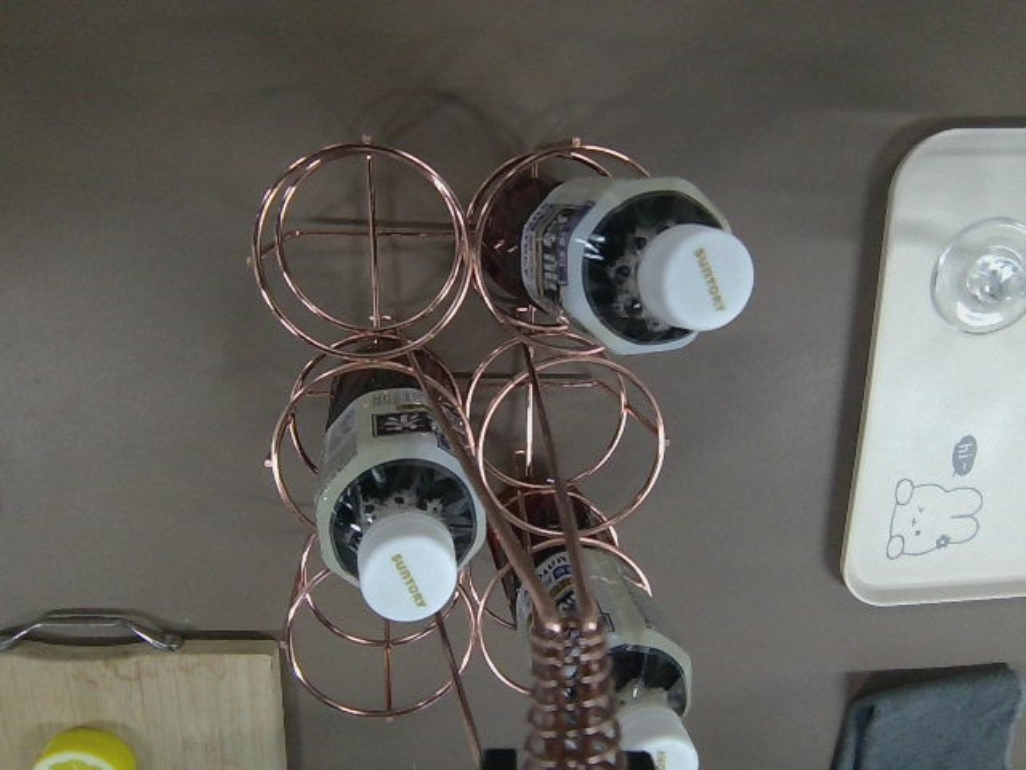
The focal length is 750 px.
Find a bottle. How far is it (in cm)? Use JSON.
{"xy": [407, 552], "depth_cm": 24.5}
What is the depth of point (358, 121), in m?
0.393
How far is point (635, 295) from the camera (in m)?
0.247
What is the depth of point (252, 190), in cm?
39.9
